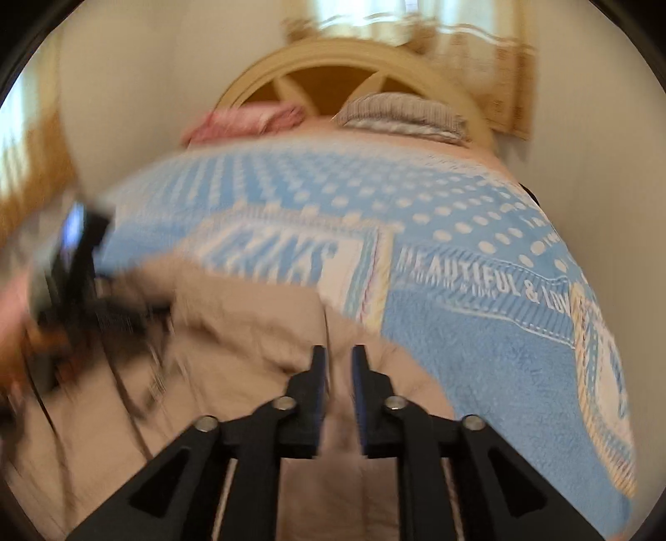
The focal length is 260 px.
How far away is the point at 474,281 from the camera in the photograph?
0.932ft

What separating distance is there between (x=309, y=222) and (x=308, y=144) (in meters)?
0.56

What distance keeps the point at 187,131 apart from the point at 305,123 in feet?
2.12

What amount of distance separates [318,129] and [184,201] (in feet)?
2.71

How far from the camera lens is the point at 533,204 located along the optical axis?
0.51 meters

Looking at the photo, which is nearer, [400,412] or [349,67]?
[400,412]

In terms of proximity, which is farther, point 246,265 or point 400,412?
point 246,265

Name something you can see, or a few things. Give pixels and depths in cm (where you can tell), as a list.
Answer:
- patterned curtain (478, 62)
- jacket (249, 333): 18.7 cm

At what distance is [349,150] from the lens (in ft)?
2.34

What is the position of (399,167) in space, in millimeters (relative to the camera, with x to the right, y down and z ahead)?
(164, -303, 595)

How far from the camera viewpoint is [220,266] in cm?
31.4

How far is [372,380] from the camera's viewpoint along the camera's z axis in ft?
0.30

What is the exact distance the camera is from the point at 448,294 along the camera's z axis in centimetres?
26.8

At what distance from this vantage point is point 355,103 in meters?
1.00

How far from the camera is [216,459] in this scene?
0.05 metres

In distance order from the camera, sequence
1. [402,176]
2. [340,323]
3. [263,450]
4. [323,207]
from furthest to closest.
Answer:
[402,176], [323,207], [340,323], [263,450]

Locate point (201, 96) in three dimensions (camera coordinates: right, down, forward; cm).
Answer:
(-98.7, -139.5, 130.4)

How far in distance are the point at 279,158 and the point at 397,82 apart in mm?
923
